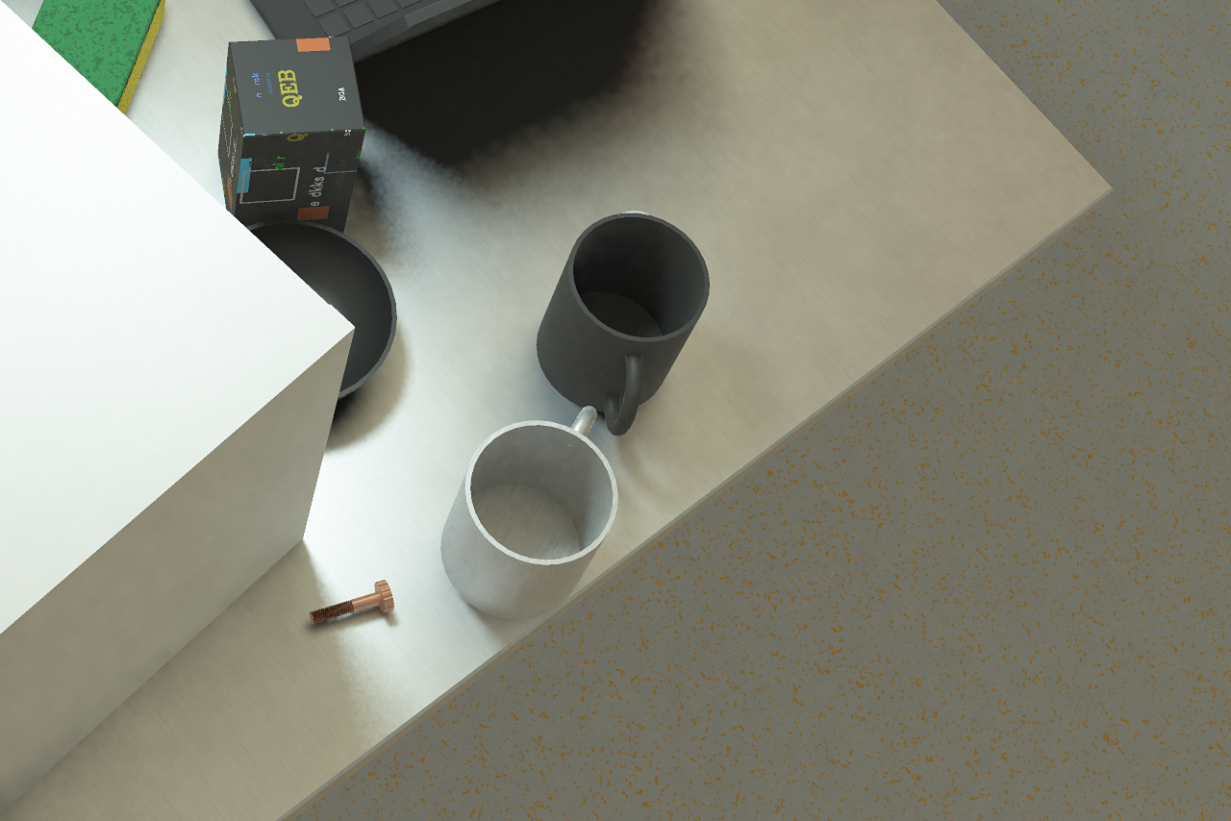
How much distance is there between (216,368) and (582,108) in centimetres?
51.7

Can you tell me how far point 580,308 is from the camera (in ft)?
4.20

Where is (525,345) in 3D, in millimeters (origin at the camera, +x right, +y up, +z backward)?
(-58, 42, -1379)

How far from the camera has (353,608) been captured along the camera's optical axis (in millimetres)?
1268

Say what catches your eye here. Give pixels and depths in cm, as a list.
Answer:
- mug [531,515]: 132.7 cm

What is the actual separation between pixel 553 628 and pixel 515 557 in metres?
1.08

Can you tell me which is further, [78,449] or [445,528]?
[445,528]

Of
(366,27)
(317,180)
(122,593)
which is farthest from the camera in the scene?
(366,27)

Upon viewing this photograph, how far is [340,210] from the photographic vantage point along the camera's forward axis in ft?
4.44

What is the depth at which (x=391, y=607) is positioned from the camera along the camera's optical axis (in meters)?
1.27

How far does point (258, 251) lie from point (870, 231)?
55.9 centimetres

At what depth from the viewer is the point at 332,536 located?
1.30m

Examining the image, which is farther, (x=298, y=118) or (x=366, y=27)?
(x=366, y=27)

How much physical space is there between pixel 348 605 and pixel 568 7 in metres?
0.48

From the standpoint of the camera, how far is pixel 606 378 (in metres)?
1.33

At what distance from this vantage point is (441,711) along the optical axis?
2.21 metres

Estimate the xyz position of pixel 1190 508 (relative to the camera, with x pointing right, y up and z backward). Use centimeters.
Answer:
(67.8, -11.5, -251.4)

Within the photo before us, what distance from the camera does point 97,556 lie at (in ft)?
3.18
